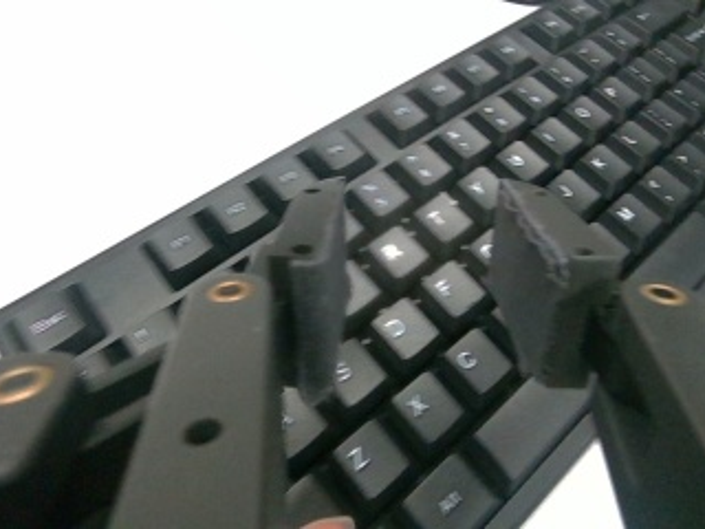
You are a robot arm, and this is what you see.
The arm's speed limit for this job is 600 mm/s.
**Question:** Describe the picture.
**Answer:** A dark two-fingered gripper is held open over a black keyboard lying on a white surface.

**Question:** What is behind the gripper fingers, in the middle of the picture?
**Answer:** a black computer keyboard

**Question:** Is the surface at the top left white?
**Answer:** Yes, the surface at the top left is white.

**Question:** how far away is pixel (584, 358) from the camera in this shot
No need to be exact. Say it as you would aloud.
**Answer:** eight centimetres

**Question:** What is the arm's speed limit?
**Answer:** The arm's speed limit is 600 mm/s.

